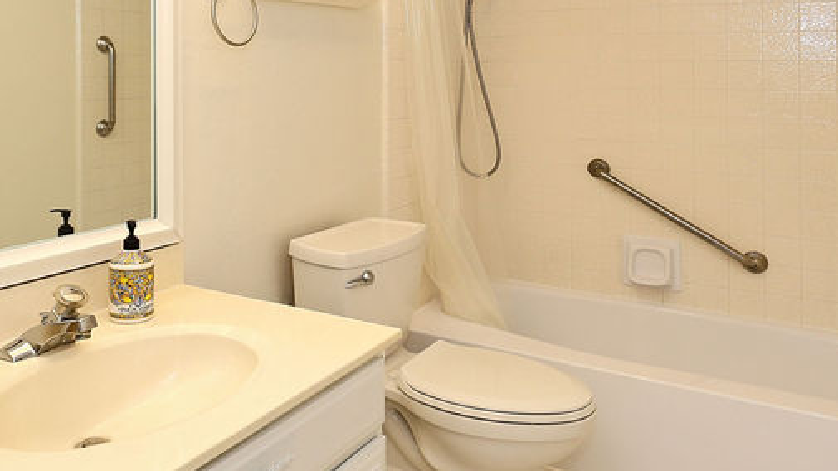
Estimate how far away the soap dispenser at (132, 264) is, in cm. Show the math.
Endpoints: (131, 219), (131, 322)
Actual size ≈ 20.3 cm
Size in the image = 322 − 219 = 103 px
Focal length ≈ 800 px
Distance from the camera = focal length × actual size ÷ size in the image = 800 × 20.3 ÷ 103 = 157.7 cm
